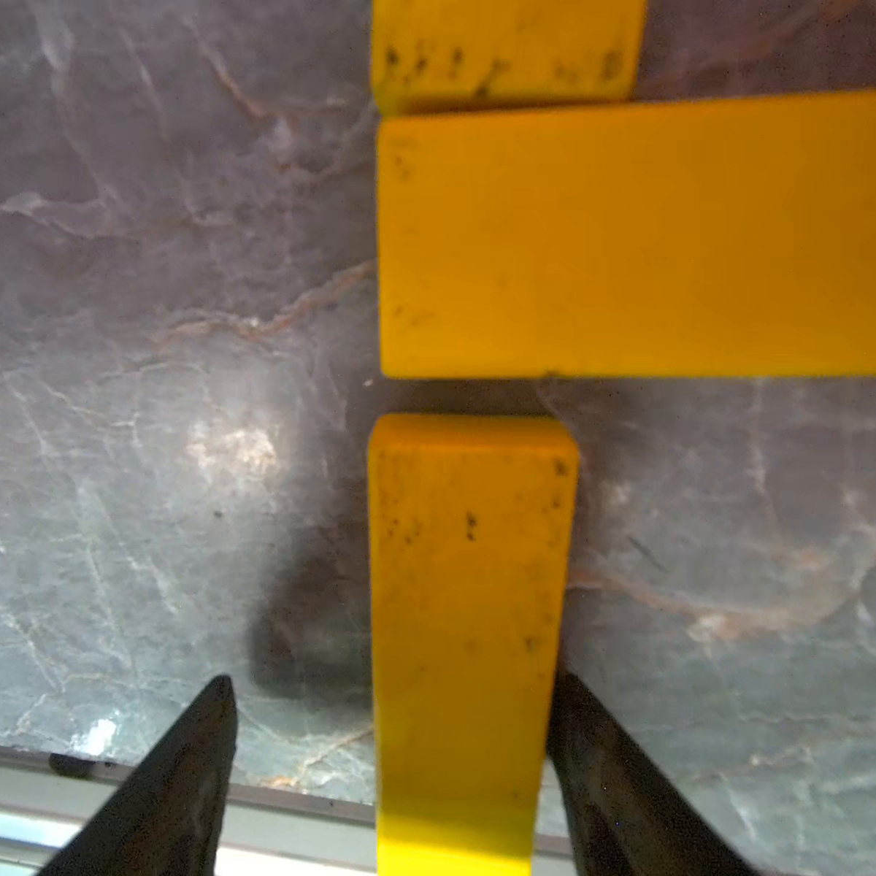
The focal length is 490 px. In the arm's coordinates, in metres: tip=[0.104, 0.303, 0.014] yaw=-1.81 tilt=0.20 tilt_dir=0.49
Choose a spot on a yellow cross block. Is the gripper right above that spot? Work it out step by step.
Yellow cross block: at (758, 234)
Where the gripper would land: (391, 709)
Error right in the image ≈ 0.043 m
Error up in the image ≈ 0.080 m
Image right, in the arm's axes = (cos(yaw), sin(yaw)) = (cos(-1.81), sin(-1.81)) = (-0.237, -0.972)
Image up, in the arm's axes = (-sin(yaw), cos(yaw)) = (0.972, -0.237)
Move = error right × image right + error up × image up = 0.043 × (-0.237, -0.972) + 0.080 × (0.972, -0.237) = (0.068, -0.061) m
Goal = tip + move = (0.104, 0.303) + (0.068, -0.061) = (0.172, 0.242) m
Length of the move = √(0.068² + (-0.061)²) = 0.091 m
Lined up (within 0.02 m)? 0.091 ≥ 0.02, so no
